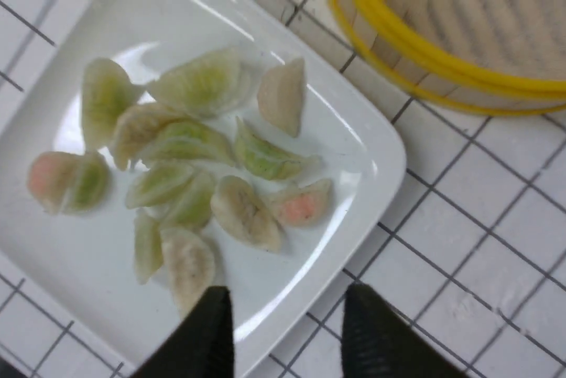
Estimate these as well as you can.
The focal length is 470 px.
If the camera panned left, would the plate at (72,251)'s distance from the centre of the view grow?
no
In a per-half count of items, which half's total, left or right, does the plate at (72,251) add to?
left
